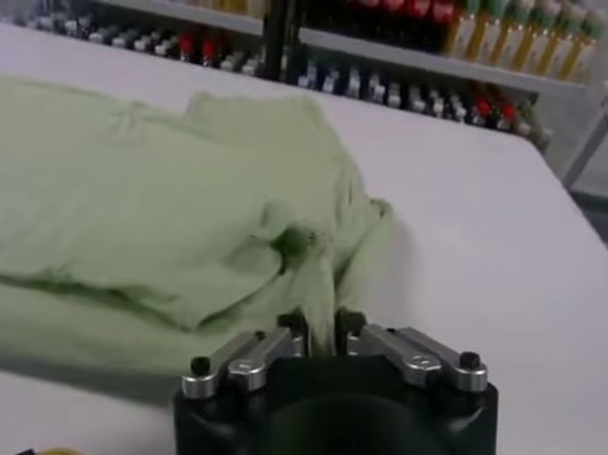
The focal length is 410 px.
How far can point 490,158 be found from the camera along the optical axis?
0.549m

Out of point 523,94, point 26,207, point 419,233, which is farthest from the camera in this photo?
point 523,94

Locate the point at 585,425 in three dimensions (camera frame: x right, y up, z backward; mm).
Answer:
(182, -128, -258)

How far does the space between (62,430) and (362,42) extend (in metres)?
1.222

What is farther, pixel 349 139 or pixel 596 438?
pixel 349 139

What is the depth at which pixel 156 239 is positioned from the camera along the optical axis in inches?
12.02

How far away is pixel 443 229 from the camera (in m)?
0.405

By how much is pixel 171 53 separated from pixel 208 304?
1318 millimetres

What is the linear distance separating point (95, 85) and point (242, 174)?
10.63 inches

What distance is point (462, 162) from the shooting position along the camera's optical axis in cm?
52.5

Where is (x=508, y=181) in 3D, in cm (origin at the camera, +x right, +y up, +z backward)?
(25.5, 5.8, -50.5)

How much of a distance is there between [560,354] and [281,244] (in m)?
0.225

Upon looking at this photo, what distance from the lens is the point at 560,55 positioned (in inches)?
46.42

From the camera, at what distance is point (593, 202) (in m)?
2.062

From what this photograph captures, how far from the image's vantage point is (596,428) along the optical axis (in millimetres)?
258

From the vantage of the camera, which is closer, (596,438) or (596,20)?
(596,438)

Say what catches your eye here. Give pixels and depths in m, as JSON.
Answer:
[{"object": "shirt", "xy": [97, 198], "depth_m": 0.336}]

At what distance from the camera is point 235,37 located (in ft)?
4.794
